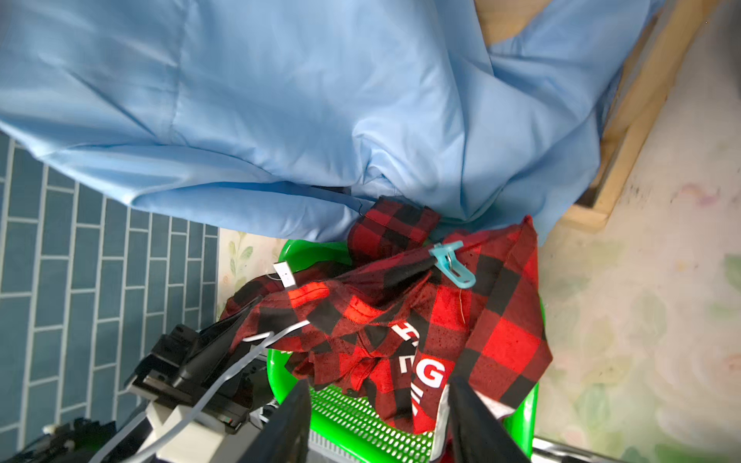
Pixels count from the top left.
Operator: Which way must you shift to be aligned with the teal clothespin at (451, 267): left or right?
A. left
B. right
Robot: B
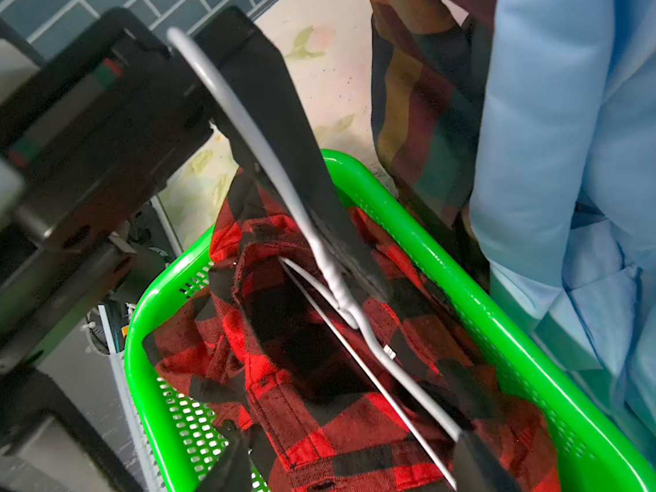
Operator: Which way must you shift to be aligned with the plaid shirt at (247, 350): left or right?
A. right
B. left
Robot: B
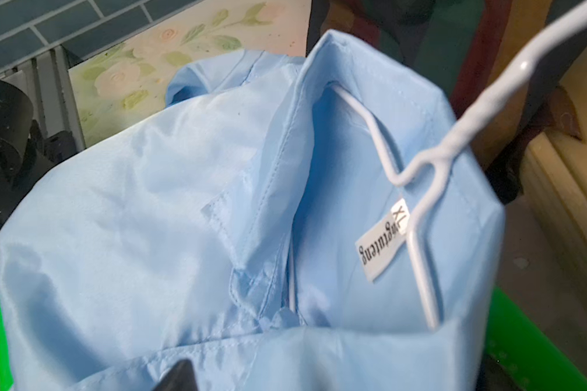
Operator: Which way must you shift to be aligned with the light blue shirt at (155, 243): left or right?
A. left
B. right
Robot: A
